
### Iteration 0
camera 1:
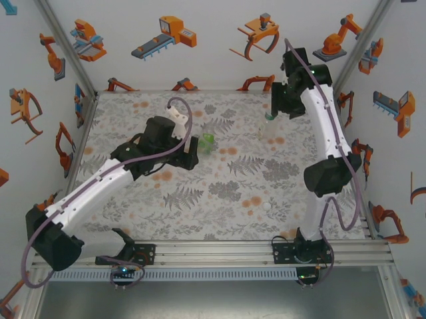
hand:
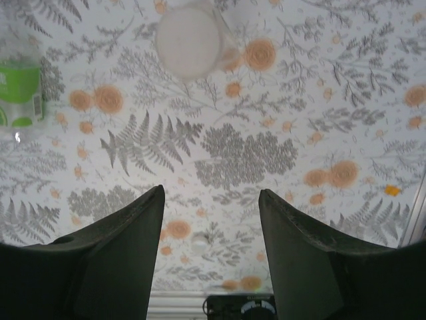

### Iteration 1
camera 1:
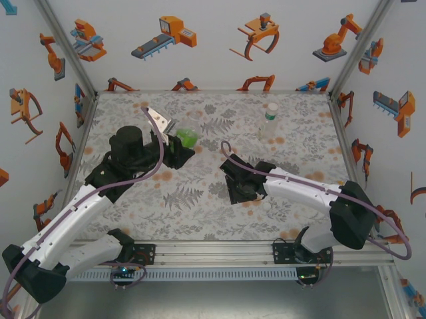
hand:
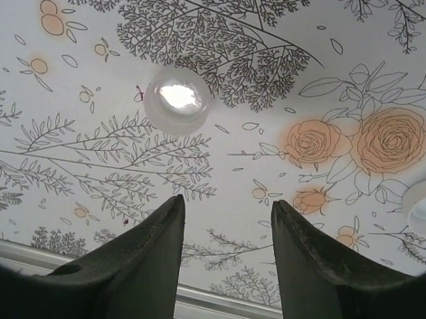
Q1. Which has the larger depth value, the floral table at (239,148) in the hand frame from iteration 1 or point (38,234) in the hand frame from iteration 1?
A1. point (38,234) in the hand frame from iteration 1

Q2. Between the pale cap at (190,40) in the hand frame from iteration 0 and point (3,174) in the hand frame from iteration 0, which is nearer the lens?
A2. pale cap at (190,40) in the hand frame from iteration 0

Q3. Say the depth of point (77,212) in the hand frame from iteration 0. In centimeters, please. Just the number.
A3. 44.4

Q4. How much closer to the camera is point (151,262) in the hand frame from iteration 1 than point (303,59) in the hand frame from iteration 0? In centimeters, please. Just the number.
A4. 25.1

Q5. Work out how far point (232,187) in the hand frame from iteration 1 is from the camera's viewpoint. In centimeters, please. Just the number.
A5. 20.9

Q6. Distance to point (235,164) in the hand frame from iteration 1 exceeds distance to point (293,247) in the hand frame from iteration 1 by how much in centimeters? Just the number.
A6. 10.8

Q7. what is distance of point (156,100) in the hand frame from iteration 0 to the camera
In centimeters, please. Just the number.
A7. 36.6

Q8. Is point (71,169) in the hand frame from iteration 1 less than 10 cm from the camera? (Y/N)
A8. N

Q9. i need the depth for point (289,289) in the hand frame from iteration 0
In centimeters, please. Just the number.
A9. 9.0

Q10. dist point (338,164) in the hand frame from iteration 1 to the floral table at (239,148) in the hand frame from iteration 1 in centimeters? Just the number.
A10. 5.5

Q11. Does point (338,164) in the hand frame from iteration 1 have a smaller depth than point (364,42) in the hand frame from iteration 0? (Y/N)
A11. Y

